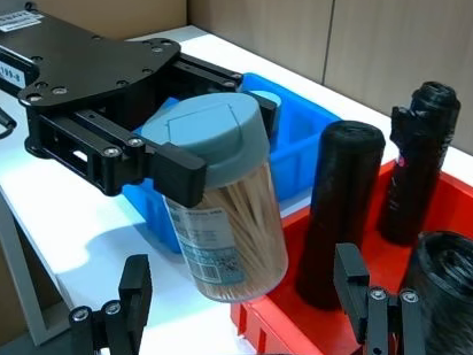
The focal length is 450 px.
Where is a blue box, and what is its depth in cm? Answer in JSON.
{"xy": [304, 120], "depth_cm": 55.0}
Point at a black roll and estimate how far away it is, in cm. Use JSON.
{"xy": [350, 146], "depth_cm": 30.2}
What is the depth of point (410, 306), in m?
0.135
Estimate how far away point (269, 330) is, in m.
0.286
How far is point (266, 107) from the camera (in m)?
0.198
